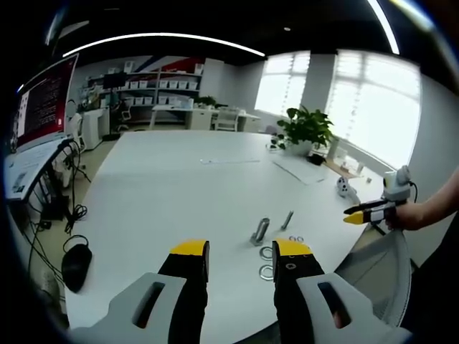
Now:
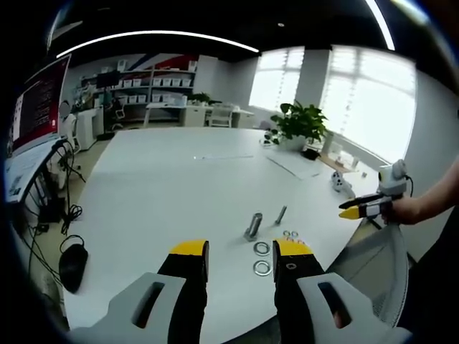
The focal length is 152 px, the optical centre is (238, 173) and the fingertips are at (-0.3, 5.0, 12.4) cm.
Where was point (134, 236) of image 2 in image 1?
[139, 238]
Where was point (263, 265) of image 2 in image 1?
[269, 269]
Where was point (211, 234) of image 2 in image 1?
[216, 237]
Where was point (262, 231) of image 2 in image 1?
[268, 236]
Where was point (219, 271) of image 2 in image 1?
[222, 274]
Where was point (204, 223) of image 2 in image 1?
[209, 226]
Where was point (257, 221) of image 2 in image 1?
[264, 226]
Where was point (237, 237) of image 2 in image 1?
[243, 241]
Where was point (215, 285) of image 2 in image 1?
[218, 288]
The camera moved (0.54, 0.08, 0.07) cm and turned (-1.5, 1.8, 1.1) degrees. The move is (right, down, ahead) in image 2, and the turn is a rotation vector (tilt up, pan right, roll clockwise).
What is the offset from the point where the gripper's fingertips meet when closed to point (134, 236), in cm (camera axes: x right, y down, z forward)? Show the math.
In image 1: (139, 238)
Lens distortion: too large to triangulate
Depth by eye ≈ 24.0 cm
Right of the camera ≈ -21.6 cm
Down from the camera ≈ 13.1 cm
From the fingertips = (right, down, depth) − fingertips = (-21.6, 13.1, 24.0) − (-0.3, 5.0, 12.4) = (-21.3, 8.1, 11.6) cm
Would the fingertips close on that exact spot? no
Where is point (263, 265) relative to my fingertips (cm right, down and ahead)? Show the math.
In image 1: (269, 269)
Lens distortion: too large to triangulate
Depth by eye ≈ 25.4 cm
Right of the camera ≈ 5.0 cm
Down from the camera ≈ 17.9 cm
From the fingertips = (right, down, depth) − fingertips = (5.0, 17.9, 25.4) − (-0.3, 5.0, 12.4) = (5.3, 12.9, 13.0) cm
Would the fingertips close on that exact spot? no
